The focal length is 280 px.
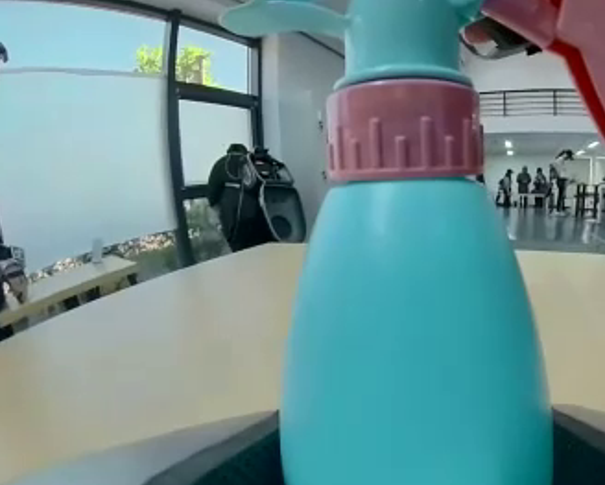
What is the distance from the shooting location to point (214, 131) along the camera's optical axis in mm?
2595

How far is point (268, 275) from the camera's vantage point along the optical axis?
23.25 inches

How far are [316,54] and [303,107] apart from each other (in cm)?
100.1

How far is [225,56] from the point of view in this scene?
8.615 feet

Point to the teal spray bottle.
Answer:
(417, 415)

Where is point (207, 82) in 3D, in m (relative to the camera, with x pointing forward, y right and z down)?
(2.522, -0.927, -1.427)

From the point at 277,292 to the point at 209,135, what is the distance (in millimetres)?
2449

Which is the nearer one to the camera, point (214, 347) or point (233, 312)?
point (214, 347)

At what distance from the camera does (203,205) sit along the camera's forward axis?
2.566 meters

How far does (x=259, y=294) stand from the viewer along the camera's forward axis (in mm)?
484

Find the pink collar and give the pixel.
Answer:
[401, 135]

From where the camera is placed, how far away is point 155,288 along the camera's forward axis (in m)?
0.617

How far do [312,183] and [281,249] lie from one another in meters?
2.038

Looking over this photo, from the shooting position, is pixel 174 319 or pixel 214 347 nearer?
pixel 214 347

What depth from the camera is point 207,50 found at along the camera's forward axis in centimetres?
247.2

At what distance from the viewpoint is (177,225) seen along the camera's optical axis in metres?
2.382

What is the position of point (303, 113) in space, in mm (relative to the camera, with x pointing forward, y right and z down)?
(2608, -41, -1197)

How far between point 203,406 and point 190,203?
8.026 ft
